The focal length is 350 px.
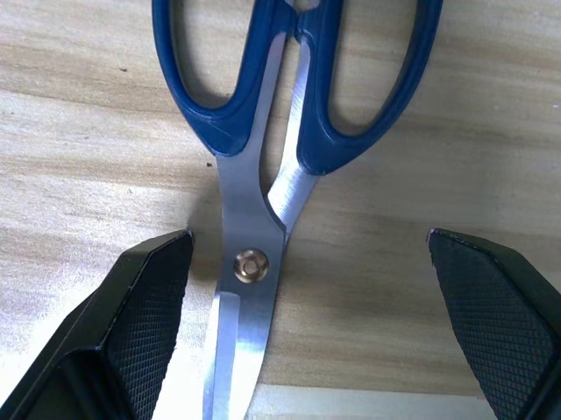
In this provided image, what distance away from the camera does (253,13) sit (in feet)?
0.337

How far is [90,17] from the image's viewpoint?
0.349 ft

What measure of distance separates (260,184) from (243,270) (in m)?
0.028

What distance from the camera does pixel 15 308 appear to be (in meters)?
0.107

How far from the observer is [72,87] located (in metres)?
0.107

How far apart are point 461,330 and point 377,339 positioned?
3.7 cm

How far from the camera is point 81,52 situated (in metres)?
0.107

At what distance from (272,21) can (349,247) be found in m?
0.074

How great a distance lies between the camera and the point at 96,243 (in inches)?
4.27

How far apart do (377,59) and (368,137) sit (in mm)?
28

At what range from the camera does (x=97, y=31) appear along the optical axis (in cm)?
10.6

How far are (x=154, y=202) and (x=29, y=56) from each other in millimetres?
59

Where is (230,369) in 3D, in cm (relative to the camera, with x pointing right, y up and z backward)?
(-1.6, -5.2, -11.1)

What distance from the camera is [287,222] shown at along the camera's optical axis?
0.360ft

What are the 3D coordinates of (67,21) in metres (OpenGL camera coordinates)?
(-0.065, 0.059, -0.106)

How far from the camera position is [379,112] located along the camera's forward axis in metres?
0.109

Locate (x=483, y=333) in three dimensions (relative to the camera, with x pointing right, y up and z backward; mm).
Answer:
(46, -28, -76)

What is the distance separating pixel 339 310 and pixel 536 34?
11.8cm
